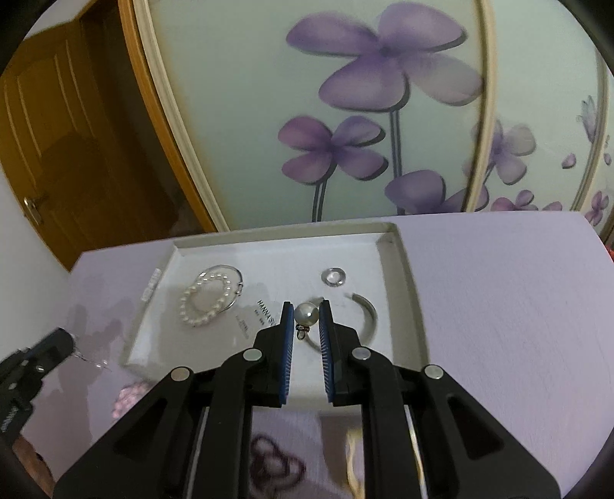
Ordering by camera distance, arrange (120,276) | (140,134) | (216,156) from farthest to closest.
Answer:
(140,134) → (216,156) → (120,276)

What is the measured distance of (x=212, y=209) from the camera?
694 mm

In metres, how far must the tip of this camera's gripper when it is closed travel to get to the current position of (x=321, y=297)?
0.102

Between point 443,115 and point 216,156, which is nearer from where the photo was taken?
point 443,115

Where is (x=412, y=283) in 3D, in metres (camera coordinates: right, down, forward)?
(0.094, 0.031, 0.194)

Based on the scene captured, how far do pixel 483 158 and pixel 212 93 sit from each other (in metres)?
0.739

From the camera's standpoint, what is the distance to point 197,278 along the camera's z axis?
27.1 cm

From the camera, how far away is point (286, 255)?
27.7 centimetres

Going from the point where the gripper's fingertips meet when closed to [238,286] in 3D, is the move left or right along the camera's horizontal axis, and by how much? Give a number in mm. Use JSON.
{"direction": "left", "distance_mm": 77}

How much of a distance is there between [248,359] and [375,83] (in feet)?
1.856

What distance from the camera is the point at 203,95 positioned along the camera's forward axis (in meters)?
0.449

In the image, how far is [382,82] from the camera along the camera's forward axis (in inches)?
16.39

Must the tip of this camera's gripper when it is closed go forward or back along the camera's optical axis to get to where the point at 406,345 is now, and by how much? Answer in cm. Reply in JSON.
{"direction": "forward", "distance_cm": 4.8}

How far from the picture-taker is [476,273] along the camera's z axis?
0.212m

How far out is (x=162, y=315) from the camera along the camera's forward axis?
9.54 inches

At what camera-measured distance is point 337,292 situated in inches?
9.14

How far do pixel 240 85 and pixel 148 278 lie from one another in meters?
0.454

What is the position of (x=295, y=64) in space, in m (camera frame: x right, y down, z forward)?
(-0.024, -0.404, 0.402)

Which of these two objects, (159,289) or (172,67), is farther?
(172,67)

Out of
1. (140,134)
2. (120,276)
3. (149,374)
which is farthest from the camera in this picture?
(140,134)

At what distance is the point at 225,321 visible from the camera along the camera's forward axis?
0.228 meters

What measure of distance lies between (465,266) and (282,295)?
20.6cm

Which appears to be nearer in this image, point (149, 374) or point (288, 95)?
point (149, 374)

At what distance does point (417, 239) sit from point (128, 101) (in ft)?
6.784

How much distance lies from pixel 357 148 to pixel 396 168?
12.3 cm

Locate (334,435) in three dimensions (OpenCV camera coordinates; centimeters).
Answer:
(2.2, 14.4, 14.0)

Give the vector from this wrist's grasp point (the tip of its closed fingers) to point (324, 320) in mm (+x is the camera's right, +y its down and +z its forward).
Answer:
(7, -5, -27)
